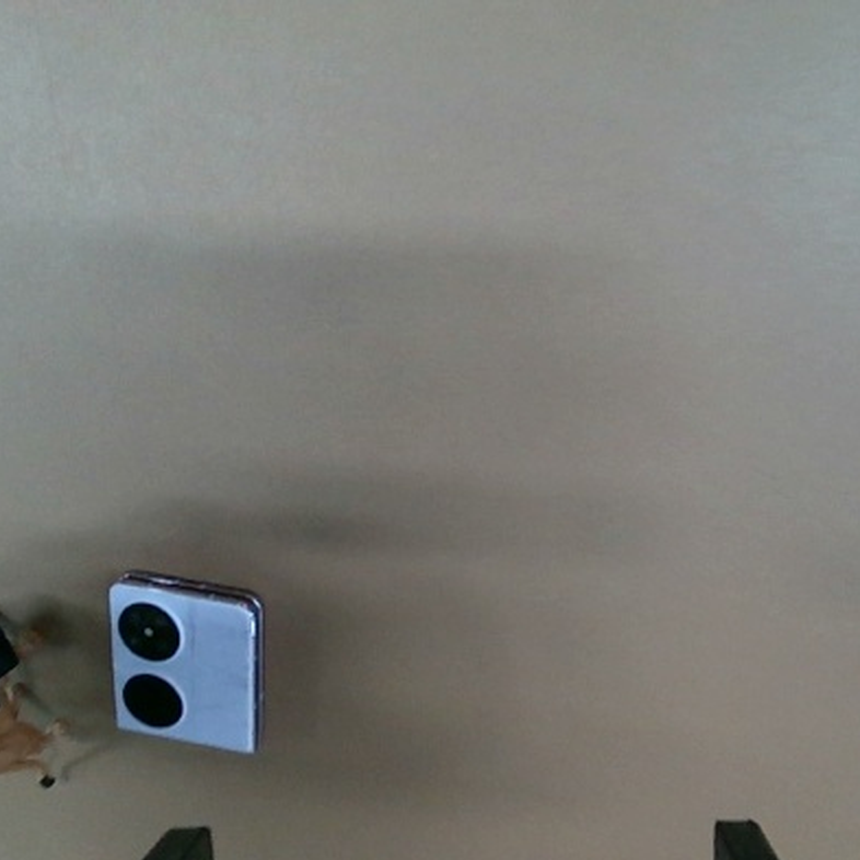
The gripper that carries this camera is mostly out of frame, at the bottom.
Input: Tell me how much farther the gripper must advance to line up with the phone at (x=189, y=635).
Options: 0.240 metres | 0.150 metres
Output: 0.240 metres
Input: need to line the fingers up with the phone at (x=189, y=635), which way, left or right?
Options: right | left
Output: left
